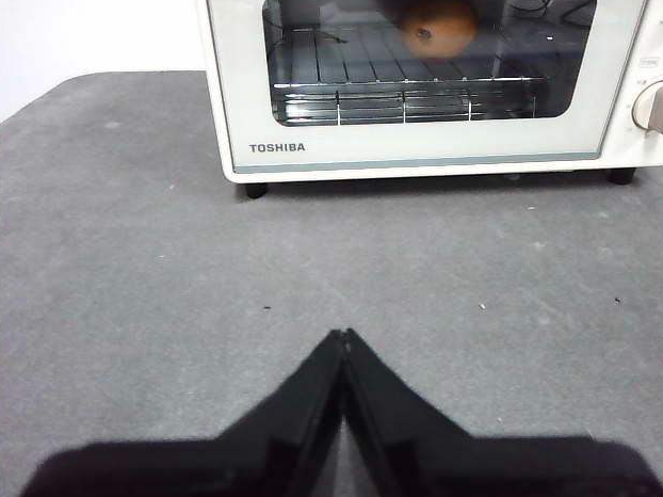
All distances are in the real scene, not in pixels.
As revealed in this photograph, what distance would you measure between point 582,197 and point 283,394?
1.235 feet

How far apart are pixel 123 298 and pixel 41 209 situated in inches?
6.11

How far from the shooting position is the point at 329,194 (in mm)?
412

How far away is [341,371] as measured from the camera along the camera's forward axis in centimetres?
10.8

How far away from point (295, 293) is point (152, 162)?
9.69 inches

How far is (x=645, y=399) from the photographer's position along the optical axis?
238 mm

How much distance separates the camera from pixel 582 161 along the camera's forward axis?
0.381 meters

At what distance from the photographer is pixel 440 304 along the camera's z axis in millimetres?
297

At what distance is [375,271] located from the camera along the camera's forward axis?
0.325 metres

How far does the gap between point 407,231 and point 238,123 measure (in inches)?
5.85

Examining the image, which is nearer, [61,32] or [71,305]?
[71,305]

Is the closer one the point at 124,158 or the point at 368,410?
the point at 368,410

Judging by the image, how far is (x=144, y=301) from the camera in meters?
0.308

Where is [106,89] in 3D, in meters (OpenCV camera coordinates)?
(-0.303, -0.215, 0.660)

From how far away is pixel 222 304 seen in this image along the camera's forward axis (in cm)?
30.3

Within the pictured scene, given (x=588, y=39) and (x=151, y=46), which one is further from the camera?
(x=151, y=46)

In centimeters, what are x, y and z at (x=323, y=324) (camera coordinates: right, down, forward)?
(-0.5, 4.5, 28.6)
